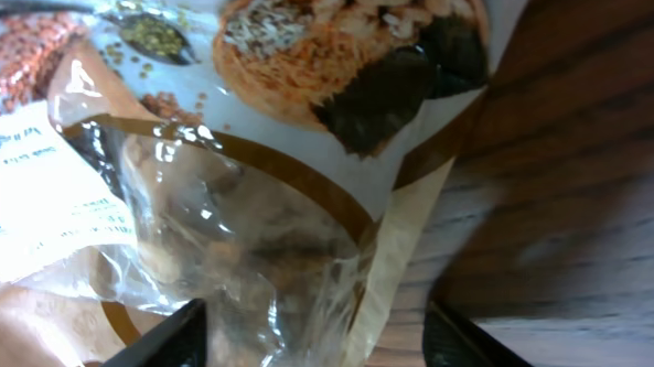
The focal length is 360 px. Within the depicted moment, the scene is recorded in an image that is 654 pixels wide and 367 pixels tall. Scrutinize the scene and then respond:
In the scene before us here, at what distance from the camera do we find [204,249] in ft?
0.252

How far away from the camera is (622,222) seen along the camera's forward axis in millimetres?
67

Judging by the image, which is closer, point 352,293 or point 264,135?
point 264,135

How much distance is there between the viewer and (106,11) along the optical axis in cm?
5.9

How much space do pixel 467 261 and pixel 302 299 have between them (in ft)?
0.129

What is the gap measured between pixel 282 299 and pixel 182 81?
0.167ft

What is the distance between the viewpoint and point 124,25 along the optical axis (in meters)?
0.059

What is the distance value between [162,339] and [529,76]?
0.083 meters

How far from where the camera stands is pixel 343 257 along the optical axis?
0.079 meters

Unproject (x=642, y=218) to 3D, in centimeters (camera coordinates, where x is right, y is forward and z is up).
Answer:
(5.6, 6.5, -0.6)

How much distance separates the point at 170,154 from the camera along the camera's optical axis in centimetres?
6.7

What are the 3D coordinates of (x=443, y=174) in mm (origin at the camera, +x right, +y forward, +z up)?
(24, 74, 2)

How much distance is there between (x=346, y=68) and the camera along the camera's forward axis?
0.058m

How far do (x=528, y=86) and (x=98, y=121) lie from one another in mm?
77

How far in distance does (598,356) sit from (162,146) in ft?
0.344

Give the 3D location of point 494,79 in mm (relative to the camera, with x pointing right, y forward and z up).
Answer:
(29, 62, 18)

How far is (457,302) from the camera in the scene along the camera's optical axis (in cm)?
9.1

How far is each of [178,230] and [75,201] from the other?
0.093ft

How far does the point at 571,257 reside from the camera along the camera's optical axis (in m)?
0.074

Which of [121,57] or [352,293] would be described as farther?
[352,293]
